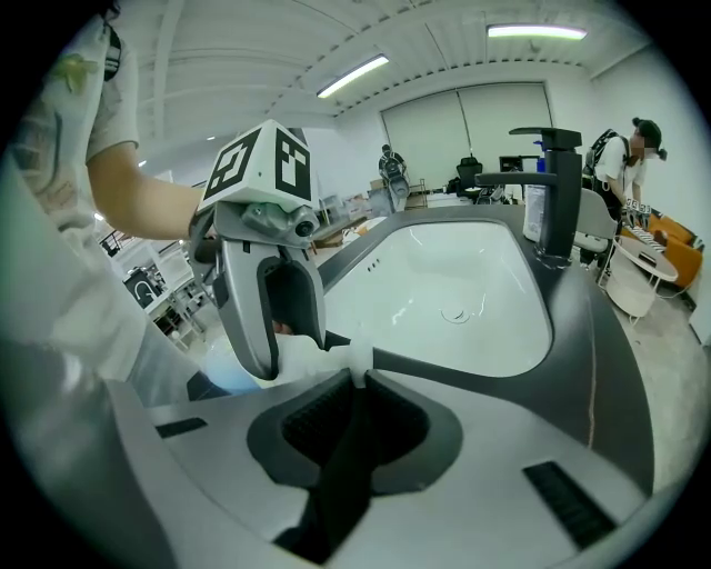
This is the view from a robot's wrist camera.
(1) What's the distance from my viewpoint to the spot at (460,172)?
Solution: Around 2781 mm
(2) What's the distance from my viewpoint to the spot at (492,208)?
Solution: Around 438 mm
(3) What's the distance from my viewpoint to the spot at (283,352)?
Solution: Around 118 mm
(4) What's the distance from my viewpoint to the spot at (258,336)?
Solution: Around 98 mm
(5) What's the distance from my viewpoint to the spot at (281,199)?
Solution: Around 116 mm
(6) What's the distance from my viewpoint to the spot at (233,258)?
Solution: Around 96 mm
